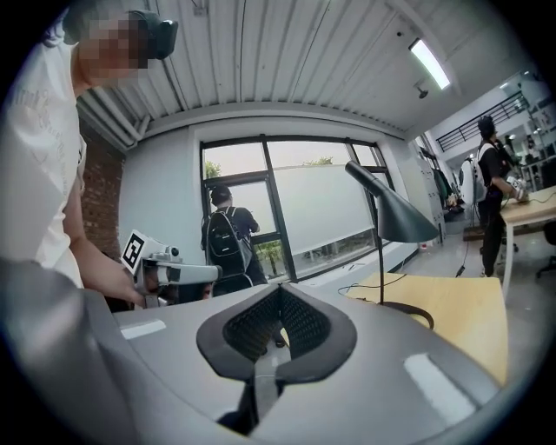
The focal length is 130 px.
does the desk lamp at (396, 214) exceed 20 centimetres in distance from the camera
(Y/N)
Answer:
Y
What's the depth to the spot at (352, 149)? Report lengths in centimetres. No need to be exact. Answer in a sentence.
Answer:
Measured from the camera, the spot at (352, 149) is 219 centimetres away.
Quick one: the spot at (352, 189) nearer the lens than the spot at (295, 234)? (Y/N)
Answer:
N
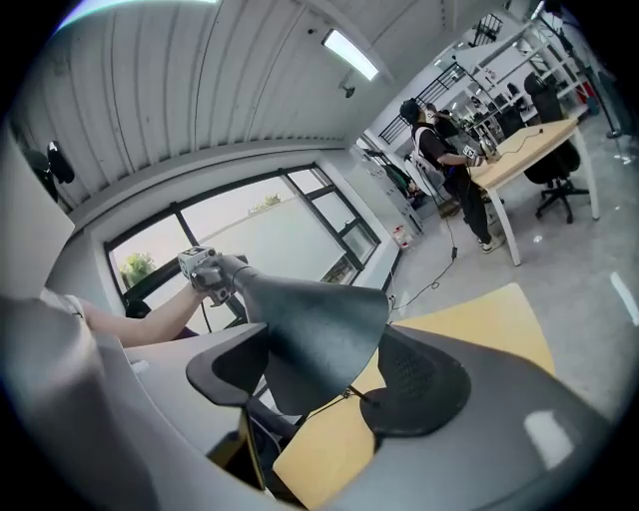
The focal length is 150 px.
does the spot at (279, 269) exceed 400 centimetres in distance from the camera
(Y/N)
Answer:
N
What's the depth to the spot at (220, 287)? Report lengths in centimetres. No need to be exact. Answer in a sentence.
Answer:
Measured from the camera, the spot at (220, 287) is 32 centimetres away.
Quick one: the spot at (418, 224) nearer the lens than the spot at (276, 191)? (Y/N)
Answer:
N
